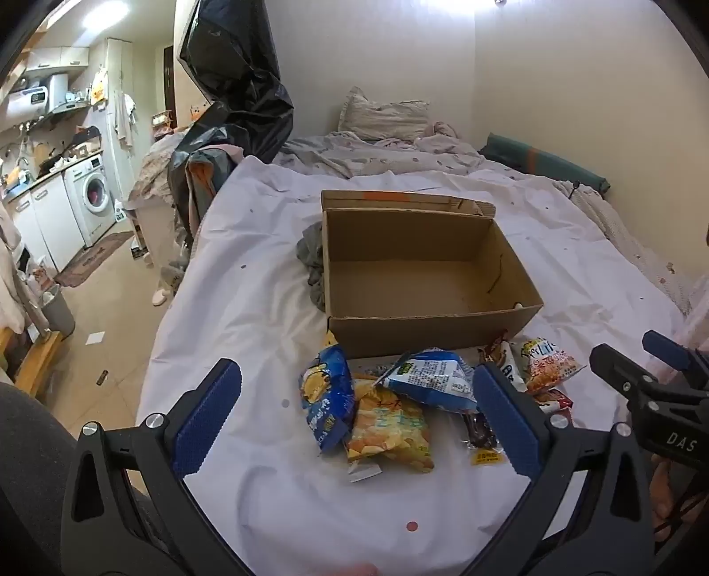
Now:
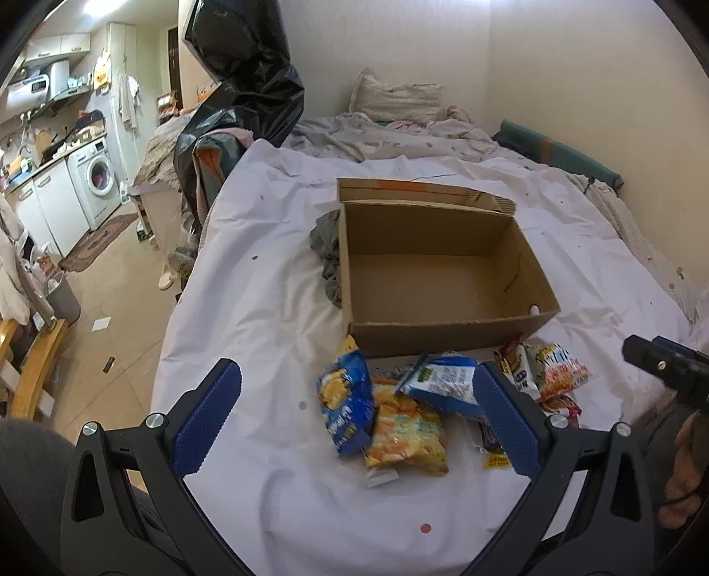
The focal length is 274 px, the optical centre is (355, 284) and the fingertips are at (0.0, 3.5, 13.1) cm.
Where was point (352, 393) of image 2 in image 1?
[332, 386]
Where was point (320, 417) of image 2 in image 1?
[302, 412]
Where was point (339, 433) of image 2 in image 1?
[319, 426]
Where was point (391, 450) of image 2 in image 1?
[371, 443]
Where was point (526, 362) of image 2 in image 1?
[511, 357]
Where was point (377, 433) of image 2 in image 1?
[357, 426]
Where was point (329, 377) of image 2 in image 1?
[309, 372]
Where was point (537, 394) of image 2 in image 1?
[524, 387]
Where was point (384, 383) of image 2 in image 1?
[365, 378]
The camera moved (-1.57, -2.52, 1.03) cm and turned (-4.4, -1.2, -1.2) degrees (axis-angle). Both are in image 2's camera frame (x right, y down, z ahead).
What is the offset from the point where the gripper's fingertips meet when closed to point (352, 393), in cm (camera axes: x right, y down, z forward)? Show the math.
Match in image 1: (332, 386)
Lens distortion: small
Corrected for the turn = (332, 386) rotated by (4.4, 1.2, 1.2) degrees = (336, 362)
Shift in y = 362 - 393 = -31 px
Pixels from centre = 362 - 284 = 78 px
Depth = (focal length * move down - pixels from centre * move ahead) / shift = (274 * (-2.52) - 78 * 1.03) / (-31) = (-690.48 - 80.34) / (-31) = -770.82 / (-31) = 24.9 cm
Right of the camera ~ -0.3 cm
Down from the camera ~ 10.5 cm
From the fingertips = (right, down, depth) - fingertips = (-0.3, 10.5, 24.9) - (0.0, 3.5, 13.1) = (-0.3, 7.0, 11.8) cm
Between the fingers? no
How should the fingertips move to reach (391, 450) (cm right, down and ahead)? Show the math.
Match in image 1: (371, 443)
Lens distortion: too large to triangulate
Depth ~ 20.4 cm
Right of the camera ~ 3.0 cm
Down from the camera ~ 14.5 cm
From the fingertips = (right, down, depth) - fingertips = (3.0, 14.5, 20.4) - (0.0, 3.5, 13.1) = (3.0, 11.0, 7.3) cm
Between the fingers? no
